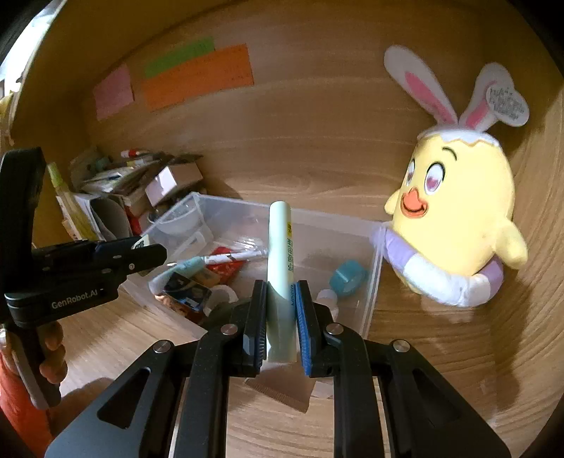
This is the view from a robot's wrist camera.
Question: How much is the width of the pale green tube at (x=281, y=314) (millimetres)?
Answer: Approximately 14 millimetres.

Question: Camera distance of the pale green tube at (x=281, y=314) (millimetres)?
Answer: Approximately 102 millimetres.

